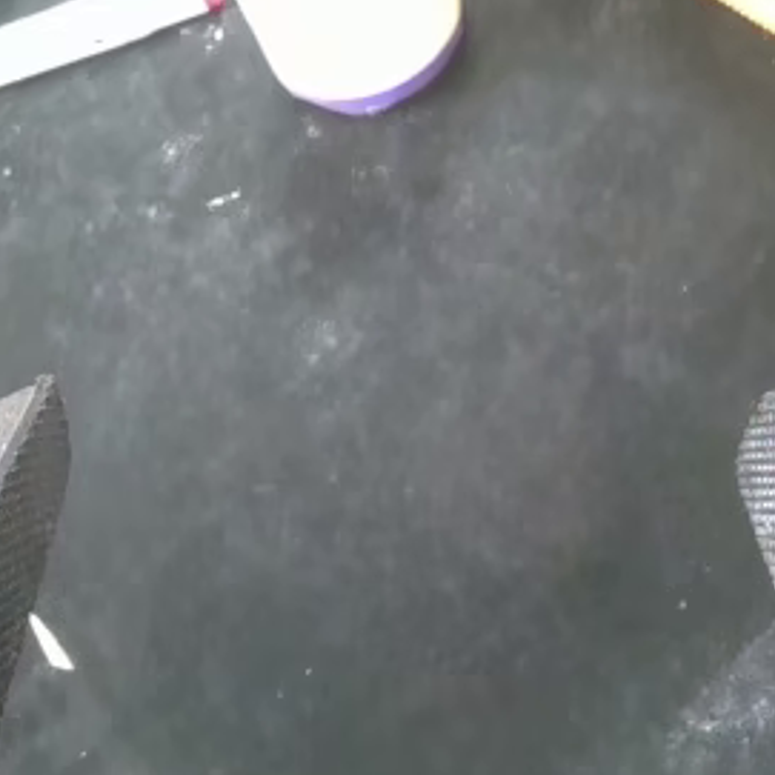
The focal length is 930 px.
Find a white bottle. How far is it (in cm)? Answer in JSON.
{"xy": [350, 4], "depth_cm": 25.2}
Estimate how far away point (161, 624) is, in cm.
26.5
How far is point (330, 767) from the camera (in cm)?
23.8
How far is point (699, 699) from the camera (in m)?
0.21
